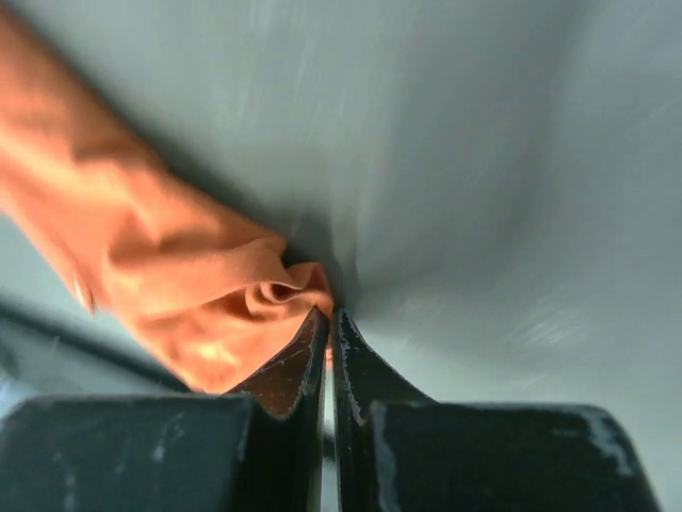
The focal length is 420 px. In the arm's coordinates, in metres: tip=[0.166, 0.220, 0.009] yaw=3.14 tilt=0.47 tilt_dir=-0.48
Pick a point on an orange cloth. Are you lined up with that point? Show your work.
Orange cloth: at (193, 276)
Going straight down, the gripper lands at: (333, 311)
Gap right in the image ≈ -0.045 m
Gap up in the image ≈ 0.013 m
Image right, in the arm's axes = (cos(yaw), sin(yaw)) = (cos(3.14), sin(3.14)) = (-1.000, 0.002)
Image up, in the arm's axes = (-sin(yaw), cos(yaw)) = (-0.002, -1.000)
Move = gap right * image right + gap up * image up = -0.045 * (-1.000, 0.002) + 0.013 * (-0.002, -1.000) = (0.045, -0.013) m
New position = tip + move = (0.166, 0.220) + (0.045, -0.013) = (0.211, 0.207) m
Length of the move = sqrt(0.045^2 + (-0.013)^2) = 0.047 m
Lined up (within 0.02 m)? 0.047 >= 0.02, so no
